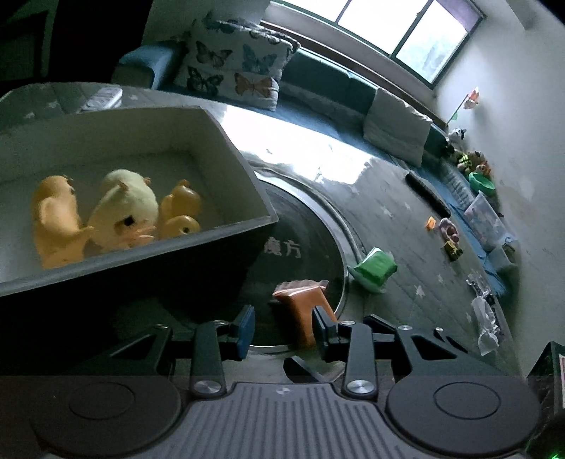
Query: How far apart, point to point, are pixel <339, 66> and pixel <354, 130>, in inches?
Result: Around 20.1 in, point to point.
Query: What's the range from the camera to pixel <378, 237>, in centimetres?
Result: Pixel <378, 237> sits about 39.6 cm away.
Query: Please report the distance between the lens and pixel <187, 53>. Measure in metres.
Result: Depth: 1.094 m.
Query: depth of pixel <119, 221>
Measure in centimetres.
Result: Around 17.5 cm.
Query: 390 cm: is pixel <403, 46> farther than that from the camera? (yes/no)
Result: no
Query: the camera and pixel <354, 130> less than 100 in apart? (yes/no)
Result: yes
